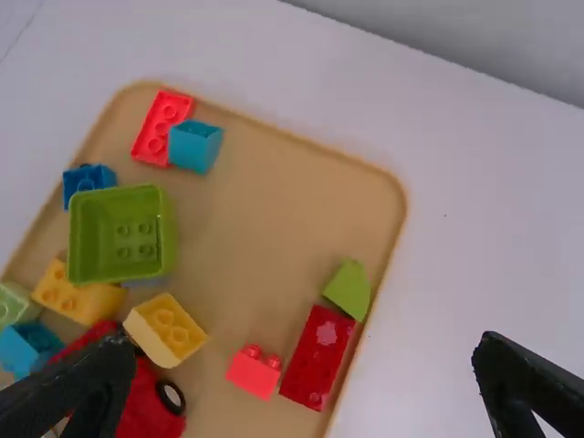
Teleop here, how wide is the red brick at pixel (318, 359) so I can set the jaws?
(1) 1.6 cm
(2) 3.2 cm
2
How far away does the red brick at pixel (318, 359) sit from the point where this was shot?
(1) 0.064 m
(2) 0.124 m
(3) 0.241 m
3
